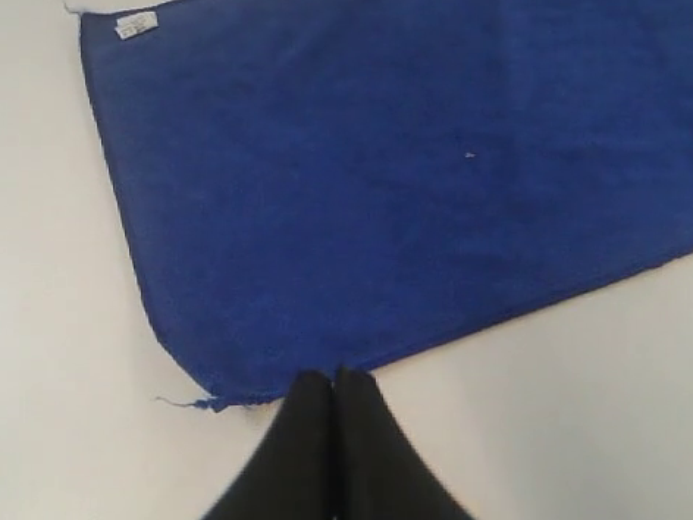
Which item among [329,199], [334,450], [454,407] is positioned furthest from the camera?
[329,199]

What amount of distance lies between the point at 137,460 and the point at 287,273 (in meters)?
0.119

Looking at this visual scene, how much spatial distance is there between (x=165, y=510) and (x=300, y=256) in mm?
143

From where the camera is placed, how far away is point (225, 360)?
366 millimetres

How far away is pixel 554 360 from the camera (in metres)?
0.366

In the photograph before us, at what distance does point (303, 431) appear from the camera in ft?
0.312

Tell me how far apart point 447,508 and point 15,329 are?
349 millimetres

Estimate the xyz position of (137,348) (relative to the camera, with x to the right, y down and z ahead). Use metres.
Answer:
(-0.107, 0.046, 0.370)

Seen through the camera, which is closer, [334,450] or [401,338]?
[334,450]

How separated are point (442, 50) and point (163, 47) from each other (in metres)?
0.182

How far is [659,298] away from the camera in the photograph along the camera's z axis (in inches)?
15.07

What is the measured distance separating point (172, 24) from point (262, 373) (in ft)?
0.833

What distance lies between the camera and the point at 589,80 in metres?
0.447

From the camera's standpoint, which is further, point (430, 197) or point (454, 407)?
point (430, 197)

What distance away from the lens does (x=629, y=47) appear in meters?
0.458

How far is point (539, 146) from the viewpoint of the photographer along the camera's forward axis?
1.402 feet

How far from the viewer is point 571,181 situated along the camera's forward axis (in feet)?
1.364

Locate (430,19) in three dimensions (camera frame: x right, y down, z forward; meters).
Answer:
(0.056, -0.159, 0.475)

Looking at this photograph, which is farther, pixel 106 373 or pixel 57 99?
pixel 57 99

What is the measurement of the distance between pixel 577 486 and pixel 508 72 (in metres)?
0.249

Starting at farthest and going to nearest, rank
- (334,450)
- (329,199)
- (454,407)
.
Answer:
(329,199) > (454,407) > (334,450)

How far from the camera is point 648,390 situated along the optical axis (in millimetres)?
359

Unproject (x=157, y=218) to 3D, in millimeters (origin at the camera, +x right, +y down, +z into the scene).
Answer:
(-107, -24, 407)
